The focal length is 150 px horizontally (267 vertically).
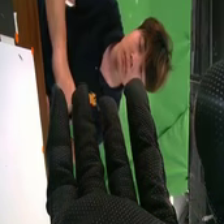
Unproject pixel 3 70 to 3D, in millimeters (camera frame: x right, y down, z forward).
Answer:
(-195, -41, 262)

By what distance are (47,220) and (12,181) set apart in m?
0.149

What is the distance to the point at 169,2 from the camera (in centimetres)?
127.9

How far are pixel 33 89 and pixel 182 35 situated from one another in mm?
1299

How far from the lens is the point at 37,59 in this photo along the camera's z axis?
40.0 centimetres

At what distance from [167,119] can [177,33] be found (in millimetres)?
434

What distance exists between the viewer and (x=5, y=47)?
274mm

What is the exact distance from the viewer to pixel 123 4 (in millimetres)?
1240

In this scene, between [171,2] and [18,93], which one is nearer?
[18,93]

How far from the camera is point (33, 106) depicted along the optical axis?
1.182ft

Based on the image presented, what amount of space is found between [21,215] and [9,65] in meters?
0.166

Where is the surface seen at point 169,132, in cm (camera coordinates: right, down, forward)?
(54.4, 10.8, 138.2)

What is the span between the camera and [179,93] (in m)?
1.340

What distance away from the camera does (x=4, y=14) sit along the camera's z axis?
10.94 inches

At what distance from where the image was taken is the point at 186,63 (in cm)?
132.9

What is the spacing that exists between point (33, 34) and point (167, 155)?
1.307 m

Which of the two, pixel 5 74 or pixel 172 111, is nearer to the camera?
pixel 5 74

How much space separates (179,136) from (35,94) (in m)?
1.313

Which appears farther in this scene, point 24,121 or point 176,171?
point 176,171

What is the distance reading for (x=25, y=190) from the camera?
0.299 meters

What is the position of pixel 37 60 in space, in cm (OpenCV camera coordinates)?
(-20.3, -7.8, 40.0)
